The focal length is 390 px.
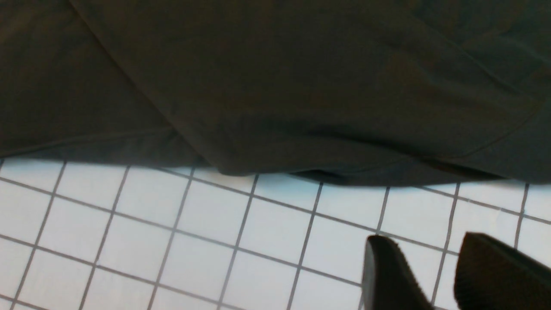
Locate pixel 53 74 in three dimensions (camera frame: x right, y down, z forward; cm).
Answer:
(-18.5, -7.1, 31.6)

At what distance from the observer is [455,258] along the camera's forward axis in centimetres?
28.0

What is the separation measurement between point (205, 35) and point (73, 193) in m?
0.16

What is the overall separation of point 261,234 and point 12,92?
229mm

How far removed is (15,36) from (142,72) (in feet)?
0.38

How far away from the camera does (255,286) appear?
286 mm

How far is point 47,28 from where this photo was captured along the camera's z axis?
32.3cm

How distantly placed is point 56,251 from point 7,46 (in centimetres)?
17.4

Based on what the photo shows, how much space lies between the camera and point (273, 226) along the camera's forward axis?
29.3 centimetres

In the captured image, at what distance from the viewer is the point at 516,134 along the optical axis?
287 mm

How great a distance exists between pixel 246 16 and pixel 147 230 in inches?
7.32

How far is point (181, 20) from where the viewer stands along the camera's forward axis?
316mm

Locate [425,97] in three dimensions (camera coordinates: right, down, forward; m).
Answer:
(0.107, -0.049, 0.296)

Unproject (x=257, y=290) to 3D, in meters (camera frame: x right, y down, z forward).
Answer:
(-0.019, 0.094, 0.286)

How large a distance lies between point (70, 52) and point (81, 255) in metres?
0.16

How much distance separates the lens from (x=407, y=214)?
28.7 centimetres

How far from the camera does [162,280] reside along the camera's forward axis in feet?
0.96

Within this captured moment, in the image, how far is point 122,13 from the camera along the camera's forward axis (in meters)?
0.32
